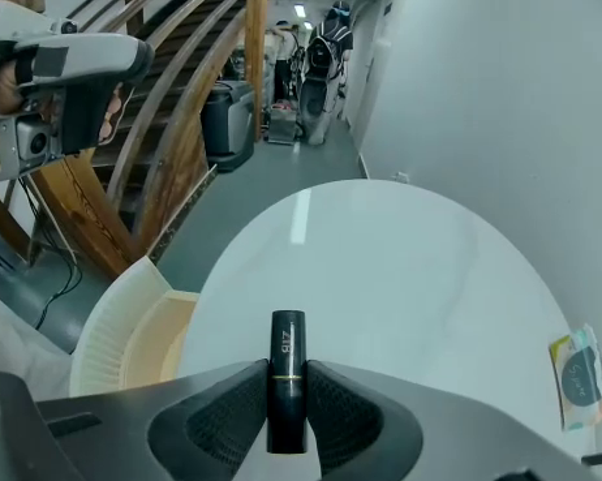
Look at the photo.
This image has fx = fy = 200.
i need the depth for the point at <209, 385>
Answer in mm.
approximately 64 millimetres

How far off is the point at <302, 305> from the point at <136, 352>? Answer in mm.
approximately 273 millimetres

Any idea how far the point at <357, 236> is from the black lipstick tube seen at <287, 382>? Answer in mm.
approximately 161 millimetres

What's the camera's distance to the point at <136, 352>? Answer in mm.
approximately 205 millimetres

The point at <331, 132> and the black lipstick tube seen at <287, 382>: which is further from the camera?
the point at <331, 132>

